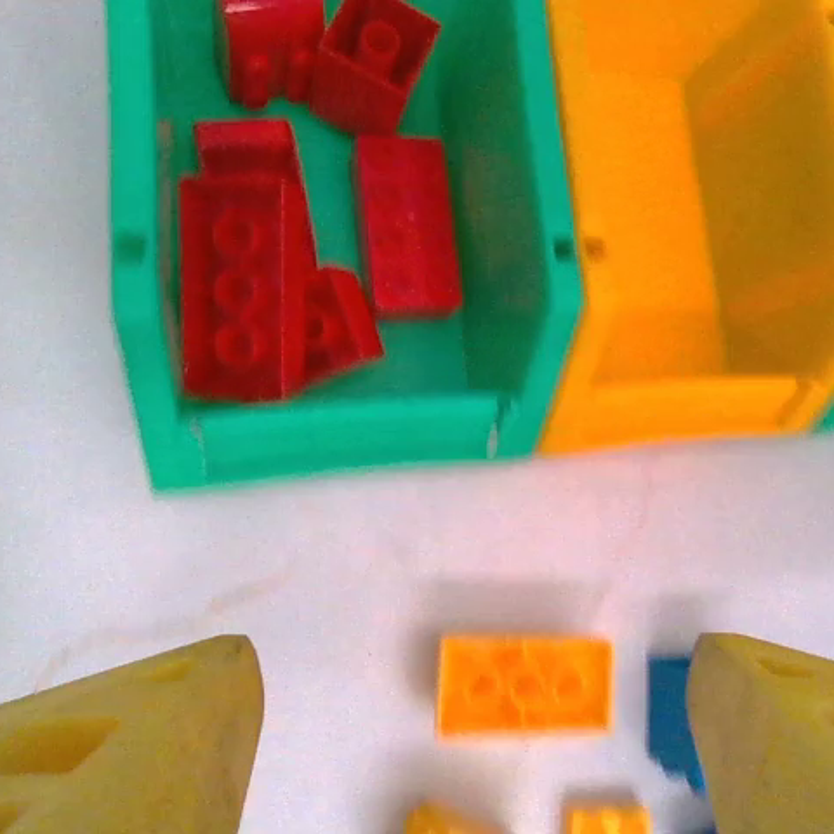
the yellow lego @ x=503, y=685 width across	0.032 m
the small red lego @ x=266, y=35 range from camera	0.216 m
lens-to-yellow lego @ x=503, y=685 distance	0.231 m
